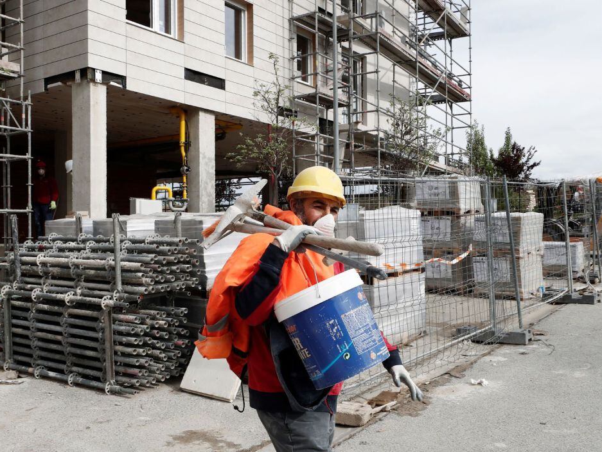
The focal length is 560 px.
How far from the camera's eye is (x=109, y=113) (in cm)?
1468

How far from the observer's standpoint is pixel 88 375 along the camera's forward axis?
18.3 ft

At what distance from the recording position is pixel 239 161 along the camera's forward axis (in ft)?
68.9

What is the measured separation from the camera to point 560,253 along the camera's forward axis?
1109 cm

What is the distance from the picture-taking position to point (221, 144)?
20442mm

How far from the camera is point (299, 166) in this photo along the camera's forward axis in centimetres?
1852

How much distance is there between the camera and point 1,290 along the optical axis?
6394 millimetres

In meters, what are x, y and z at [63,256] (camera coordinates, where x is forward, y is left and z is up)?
(6.06, 2.56, -0.33)

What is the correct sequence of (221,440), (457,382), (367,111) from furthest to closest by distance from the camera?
(367,111) > (457,382) > (221,440)

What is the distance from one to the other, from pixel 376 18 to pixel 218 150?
7766mm

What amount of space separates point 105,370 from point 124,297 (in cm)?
77

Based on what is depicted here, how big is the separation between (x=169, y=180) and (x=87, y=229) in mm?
23043

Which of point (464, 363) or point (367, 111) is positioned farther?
point (367, 111)

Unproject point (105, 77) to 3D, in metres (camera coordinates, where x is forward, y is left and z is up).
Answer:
(11.78, 4.12, 3.12)

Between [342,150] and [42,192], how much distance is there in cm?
969

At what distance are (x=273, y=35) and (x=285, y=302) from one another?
609 inches

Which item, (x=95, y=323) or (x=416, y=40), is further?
(x=416, y=40)

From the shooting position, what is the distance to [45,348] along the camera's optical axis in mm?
6071

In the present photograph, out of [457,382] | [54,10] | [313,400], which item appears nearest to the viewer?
[313,400]

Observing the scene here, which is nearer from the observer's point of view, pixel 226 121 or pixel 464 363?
pixel 464 363

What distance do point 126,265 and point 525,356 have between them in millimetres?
4557

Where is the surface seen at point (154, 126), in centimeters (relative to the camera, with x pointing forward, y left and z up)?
(1653, 432, 294)

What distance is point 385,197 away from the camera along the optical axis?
23.3ft
